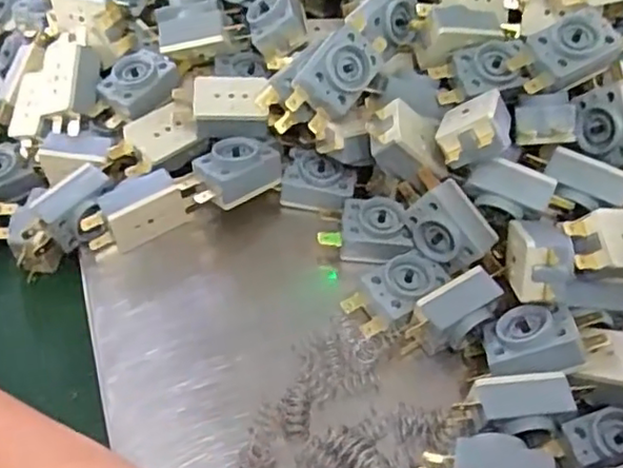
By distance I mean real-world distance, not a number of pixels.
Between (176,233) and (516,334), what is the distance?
171mm

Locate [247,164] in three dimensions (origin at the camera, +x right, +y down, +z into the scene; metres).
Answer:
(-0.030, -0.032, 0.312)

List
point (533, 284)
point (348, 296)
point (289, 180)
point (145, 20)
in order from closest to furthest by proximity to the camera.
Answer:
point (533, 284) < point (348, 296) < point (289, 180) < point (145, 20)

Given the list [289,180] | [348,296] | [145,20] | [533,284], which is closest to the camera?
[533,284]

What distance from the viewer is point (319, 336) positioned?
0.293 m

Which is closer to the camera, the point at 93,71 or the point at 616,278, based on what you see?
the point at 616,278

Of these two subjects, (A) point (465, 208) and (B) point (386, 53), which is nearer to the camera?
(A) point (465, 208)

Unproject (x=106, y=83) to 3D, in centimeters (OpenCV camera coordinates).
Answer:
(-10.4, -7.6, 33.7)

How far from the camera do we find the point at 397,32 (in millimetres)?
340

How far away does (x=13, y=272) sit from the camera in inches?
13.62

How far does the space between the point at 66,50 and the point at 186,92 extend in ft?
0.222

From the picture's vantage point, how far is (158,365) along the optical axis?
0.292 meters

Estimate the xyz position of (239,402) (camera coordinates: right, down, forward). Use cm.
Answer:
(-3.0, 7.1, 28.0)

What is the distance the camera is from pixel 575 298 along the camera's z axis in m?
0.287

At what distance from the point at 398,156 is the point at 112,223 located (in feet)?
0.449

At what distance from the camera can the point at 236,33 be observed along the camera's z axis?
1.137 ft

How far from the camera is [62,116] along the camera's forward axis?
0.345 m

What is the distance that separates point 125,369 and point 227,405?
0.049 m

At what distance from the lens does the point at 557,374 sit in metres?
0.267

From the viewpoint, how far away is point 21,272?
13.61 inches

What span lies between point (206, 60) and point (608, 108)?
0.204 m

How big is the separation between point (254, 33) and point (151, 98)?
63 mm

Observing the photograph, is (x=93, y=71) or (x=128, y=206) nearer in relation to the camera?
(x=128, y=206)
